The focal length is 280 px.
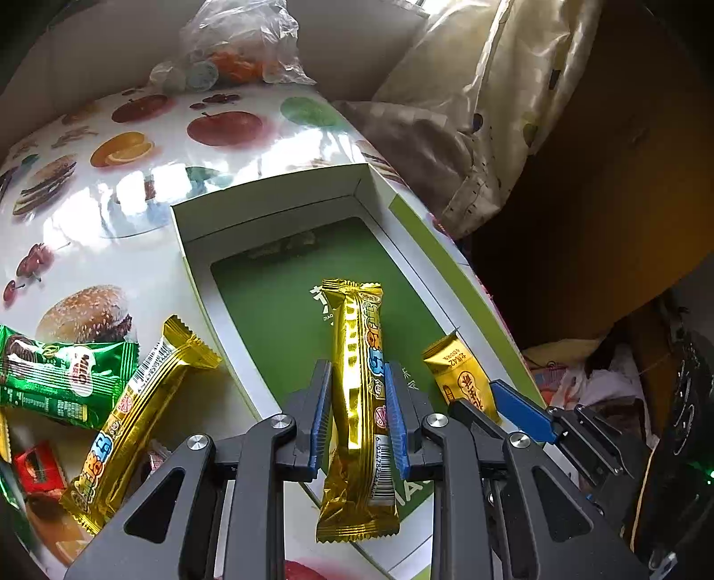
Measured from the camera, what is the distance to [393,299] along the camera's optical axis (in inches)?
7.29

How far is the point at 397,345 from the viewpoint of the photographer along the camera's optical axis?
170mm

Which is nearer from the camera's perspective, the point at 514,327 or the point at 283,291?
the point at 283,291

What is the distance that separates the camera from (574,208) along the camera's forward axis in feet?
1.673

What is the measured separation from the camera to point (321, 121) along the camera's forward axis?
0.275 metres

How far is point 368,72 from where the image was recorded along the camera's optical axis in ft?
1.482

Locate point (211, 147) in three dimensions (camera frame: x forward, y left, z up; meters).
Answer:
(0.201, 0.134, 0.142)

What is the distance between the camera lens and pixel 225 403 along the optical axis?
0.401 feet

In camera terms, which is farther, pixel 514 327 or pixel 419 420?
pixel 514 327

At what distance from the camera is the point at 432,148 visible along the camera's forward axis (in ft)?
1.539

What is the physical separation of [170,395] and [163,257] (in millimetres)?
92

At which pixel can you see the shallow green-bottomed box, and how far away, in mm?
[268, 223], 176 mm

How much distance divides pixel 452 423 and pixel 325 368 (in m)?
0.057

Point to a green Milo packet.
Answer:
(63, 379)

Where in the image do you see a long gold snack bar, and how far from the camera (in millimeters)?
(359, 357), 118 millimeters

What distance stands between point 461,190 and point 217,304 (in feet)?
1.701

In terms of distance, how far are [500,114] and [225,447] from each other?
0.605 m

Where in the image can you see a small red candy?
[38,464]

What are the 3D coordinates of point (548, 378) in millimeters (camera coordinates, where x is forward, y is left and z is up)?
(652, -580, -236)

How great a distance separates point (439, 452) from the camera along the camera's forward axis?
0.068 metres

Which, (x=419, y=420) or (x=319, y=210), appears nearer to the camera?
(x=419, y=420)
